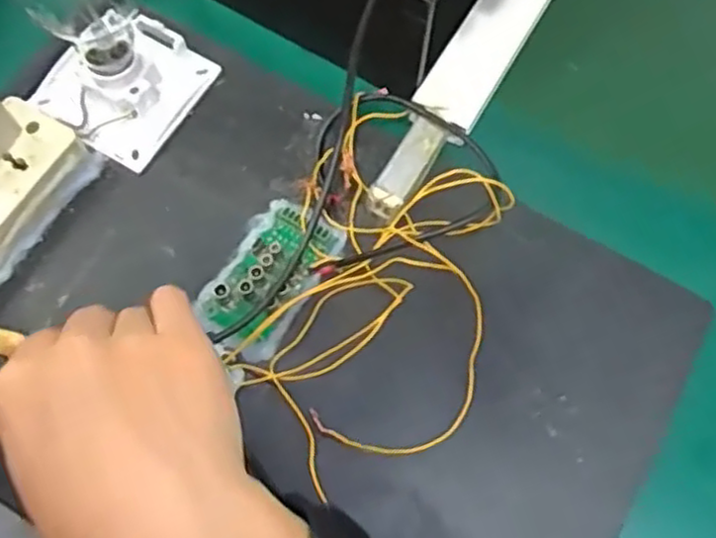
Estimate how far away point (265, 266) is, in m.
0.395
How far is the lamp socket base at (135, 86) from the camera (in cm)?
44.2
